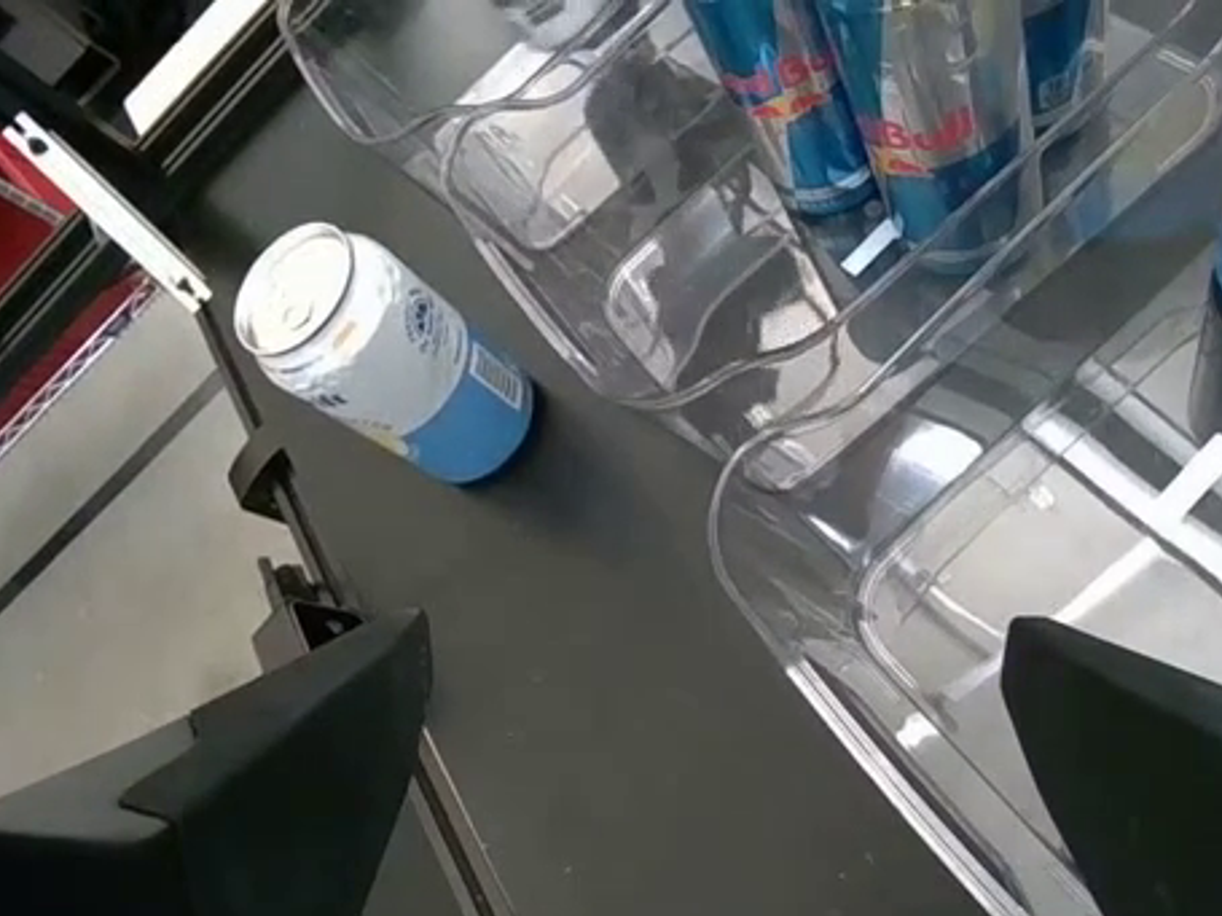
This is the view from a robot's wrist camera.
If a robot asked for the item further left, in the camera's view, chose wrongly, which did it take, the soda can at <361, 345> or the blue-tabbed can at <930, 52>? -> the blue-tabbed can
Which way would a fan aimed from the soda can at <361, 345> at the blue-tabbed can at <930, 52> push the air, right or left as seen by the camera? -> right
